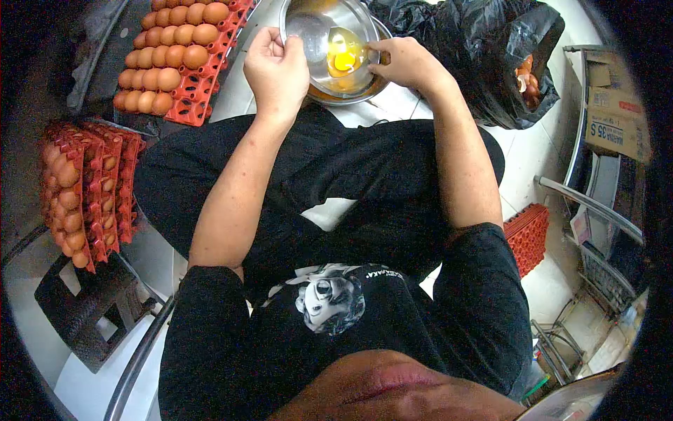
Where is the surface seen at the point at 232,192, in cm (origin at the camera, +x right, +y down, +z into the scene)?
(-12.4, -2.6, 26.2)

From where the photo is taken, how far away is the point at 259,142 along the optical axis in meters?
0.245

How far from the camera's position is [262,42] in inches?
7.65

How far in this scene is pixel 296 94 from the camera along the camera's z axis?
0.762 ft

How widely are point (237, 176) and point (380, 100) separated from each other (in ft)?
1.741

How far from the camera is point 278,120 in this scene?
24.0 centimetres

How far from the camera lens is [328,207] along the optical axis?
611mm

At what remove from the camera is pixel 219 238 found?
27.4 centimetres

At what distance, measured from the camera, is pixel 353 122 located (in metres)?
0.500

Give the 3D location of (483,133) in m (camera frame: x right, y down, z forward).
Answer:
(0.314, -0.160, 0.332)

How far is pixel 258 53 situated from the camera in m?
0.197

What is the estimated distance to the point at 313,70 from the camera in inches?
13.28

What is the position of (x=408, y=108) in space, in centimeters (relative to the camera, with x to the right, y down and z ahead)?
(24.0, -30.8, 56.1)
